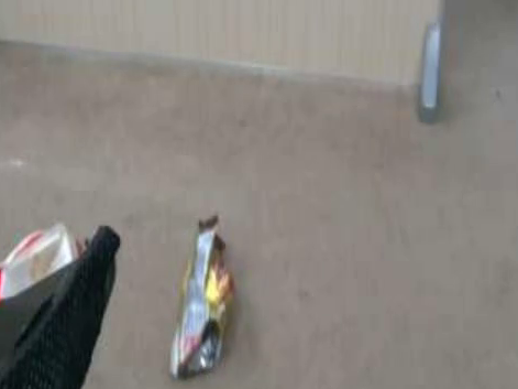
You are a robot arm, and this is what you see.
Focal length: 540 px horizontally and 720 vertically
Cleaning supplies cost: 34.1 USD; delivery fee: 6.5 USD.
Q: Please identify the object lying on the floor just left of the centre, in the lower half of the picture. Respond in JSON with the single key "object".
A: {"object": "shiny snack wrapper"}
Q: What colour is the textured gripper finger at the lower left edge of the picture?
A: The gripper finger is black.
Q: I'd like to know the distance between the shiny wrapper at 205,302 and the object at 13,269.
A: 22.7 centimeters
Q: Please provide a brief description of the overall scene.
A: The photo looks down at a brownish-grey floor on which a shiny, crumpled snack wrapper is lying. A black gripper finger enters from the lower left, beside a partly visible white and red item. A pale beige panel runs along the top, with a grey post or leg near the upper right.
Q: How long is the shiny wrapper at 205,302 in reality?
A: 18.1 centimeters
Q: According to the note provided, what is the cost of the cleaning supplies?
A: 34.1 USD
